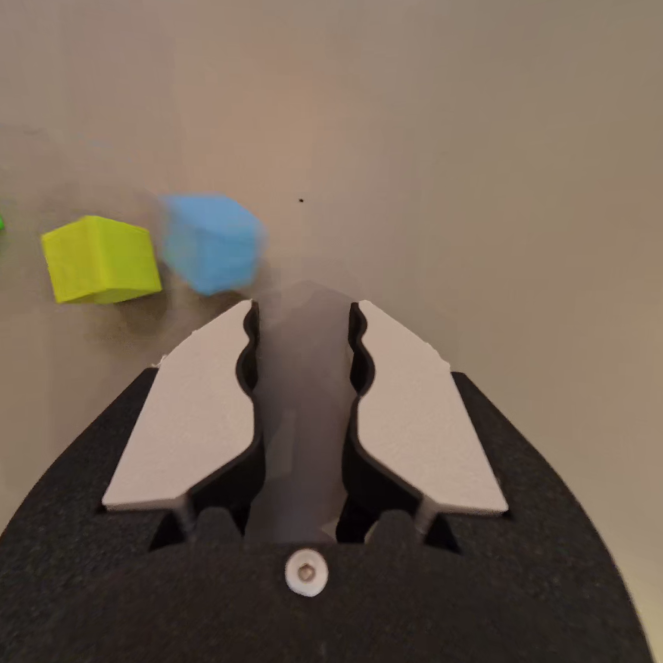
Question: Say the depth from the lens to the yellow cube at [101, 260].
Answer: 11.1 centimetres

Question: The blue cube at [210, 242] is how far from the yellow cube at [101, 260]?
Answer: 3.7 centimetres

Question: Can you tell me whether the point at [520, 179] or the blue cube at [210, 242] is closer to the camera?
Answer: the blue cube at [210, 242]

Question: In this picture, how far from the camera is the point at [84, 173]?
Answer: 15.0 centimetres

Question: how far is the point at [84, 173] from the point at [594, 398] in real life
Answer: 24.0 centimetres

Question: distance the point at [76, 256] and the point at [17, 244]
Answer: 6.1 centimetres

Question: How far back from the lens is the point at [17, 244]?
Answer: 14.2 centimetres

